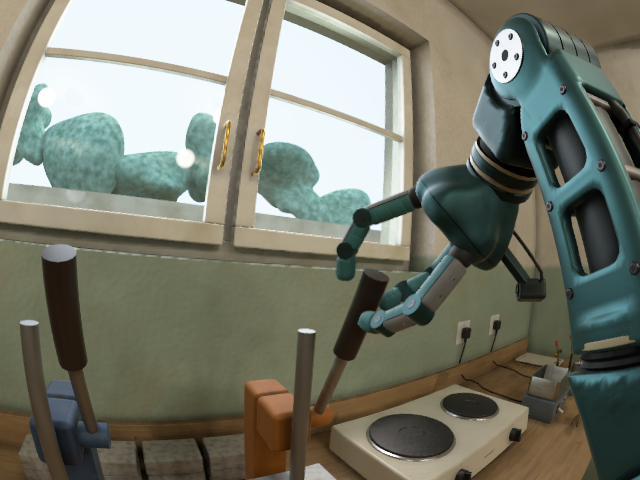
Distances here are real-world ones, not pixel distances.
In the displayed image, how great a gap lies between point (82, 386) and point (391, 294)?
0.302 metres

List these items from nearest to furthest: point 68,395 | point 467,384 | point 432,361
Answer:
point 68,395 < point 432,361 < point 467,384

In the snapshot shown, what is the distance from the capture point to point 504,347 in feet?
3.916

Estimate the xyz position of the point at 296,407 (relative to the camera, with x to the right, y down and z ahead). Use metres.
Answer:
(-0.024, 0.173, 0.292)

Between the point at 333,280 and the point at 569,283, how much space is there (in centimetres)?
61.3

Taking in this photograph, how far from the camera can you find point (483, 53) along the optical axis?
1.206 m

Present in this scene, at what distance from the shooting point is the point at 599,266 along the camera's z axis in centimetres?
10.3

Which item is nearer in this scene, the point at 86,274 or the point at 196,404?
the point at 86,274

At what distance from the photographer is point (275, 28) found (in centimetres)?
71.2

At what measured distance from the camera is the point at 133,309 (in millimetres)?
491

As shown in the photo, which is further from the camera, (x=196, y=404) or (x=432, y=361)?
(x=432, y=361)

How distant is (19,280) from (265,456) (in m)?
0.510

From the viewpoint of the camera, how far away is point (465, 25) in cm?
114.0

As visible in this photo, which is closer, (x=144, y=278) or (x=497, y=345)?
(x=144, y=278)

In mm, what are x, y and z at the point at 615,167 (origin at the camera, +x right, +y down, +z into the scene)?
(125, -31, 88)

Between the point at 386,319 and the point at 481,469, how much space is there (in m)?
0.552

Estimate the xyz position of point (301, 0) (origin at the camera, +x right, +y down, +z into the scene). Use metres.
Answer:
(-0.056, -0.724, 0.754)

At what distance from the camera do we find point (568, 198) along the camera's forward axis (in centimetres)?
11.8

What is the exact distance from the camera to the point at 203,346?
1.832 feet

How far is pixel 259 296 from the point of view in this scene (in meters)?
0.623

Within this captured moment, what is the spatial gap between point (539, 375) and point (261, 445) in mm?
877

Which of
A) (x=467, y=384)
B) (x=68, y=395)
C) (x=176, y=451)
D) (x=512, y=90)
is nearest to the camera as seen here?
(x=512, y=90)

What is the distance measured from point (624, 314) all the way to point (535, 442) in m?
0.785
